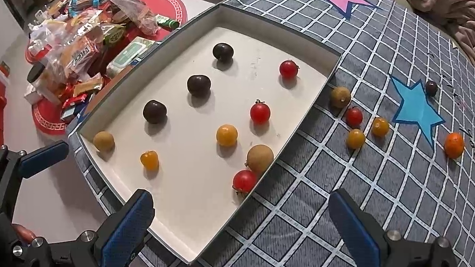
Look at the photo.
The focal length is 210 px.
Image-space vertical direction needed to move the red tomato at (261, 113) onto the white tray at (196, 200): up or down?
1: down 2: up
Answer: 1
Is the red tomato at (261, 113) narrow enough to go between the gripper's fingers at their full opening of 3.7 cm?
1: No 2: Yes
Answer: 2
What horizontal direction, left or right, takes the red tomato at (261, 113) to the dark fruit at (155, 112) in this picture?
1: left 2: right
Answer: 1
